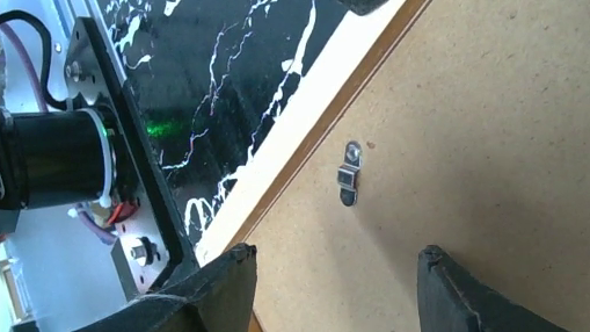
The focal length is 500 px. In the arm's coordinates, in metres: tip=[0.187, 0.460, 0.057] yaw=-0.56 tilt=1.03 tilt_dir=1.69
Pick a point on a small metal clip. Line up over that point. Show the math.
Small metal clip: pixel (349, 167)
Spot straight below the gripper: (388, 241)
Offset right in the picture: about -0.016 m
Offset up in the picture: about 0.024 m
Picture right, in the arm's axes = (cos(yaw), sin(yaw)) = (cos(-0.56), sin(-0.56)) = (0.847, -0.531)
Picture up, in the arm's axes = (-sin(yaw), cos(yaw)) = (0.531, 0.847)
Move = offset right * picture right + offset up * picture up = -0.016 * (0.847, -0.531) + 0.024 * (0.531, 0.847) = (-0.001, 0.029) m
Goal = tip + move = (0.187, 0.460) + (-0.001, 0.029) = (0.186, 0.489) m
Distance to move = sqrt((-0.001)^2 + 0.029^2) = 0.029 m
Lined up to begin with (within 0.02 m)? 0.029 >= 0.02, so no
